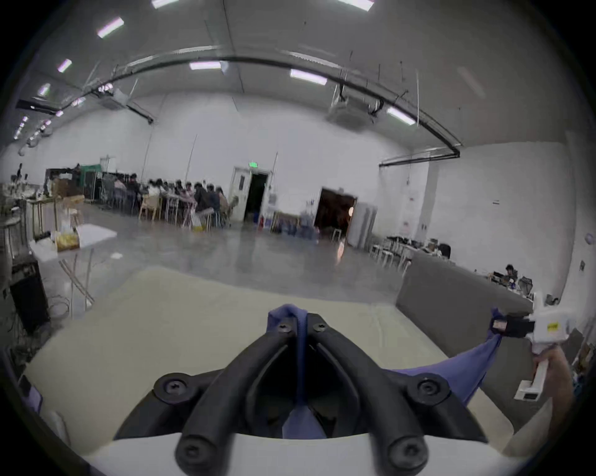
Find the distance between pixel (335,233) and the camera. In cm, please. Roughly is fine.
Looks like 784 centimeters.
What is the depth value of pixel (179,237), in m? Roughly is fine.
Maybe 3.23 meters.
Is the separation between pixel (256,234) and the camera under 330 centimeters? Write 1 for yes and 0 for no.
0
